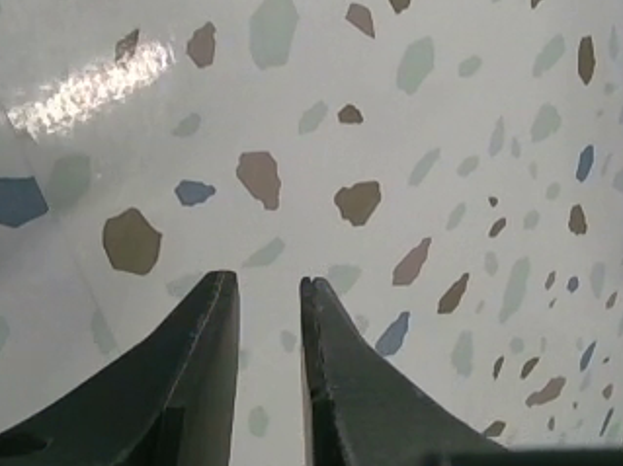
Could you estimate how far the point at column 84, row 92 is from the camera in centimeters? 17.0 centimetres
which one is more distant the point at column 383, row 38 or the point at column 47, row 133 The point at column 383, row 38
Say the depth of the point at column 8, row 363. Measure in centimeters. 17.8 centimetres
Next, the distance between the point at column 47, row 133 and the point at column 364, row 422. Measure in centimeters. 11.6 centimetres
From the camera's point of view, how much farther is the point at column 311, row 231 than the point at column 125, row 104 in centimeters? 5.2 centimetres
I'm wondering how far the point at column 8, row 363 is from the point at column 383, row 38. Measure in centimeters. 13.6 centimetres
